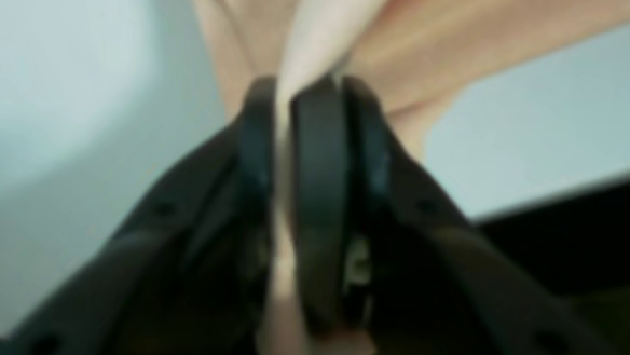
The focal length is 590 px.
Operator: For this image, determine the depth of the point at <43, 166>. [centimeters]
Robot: Roughly 25 cm
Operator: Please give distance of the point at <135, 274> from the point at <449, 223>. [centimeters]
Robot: Roughly 4 cm
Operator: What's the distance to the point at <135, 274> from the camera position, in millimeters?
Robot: Roughly 72 mm
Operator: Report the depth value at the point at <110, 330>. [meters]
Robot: Roughly 0.06 m
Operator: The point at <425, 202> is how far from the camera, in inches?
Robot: Roughly 3 in
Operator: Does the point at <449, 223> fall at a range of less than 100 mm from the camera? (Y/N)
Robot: Y
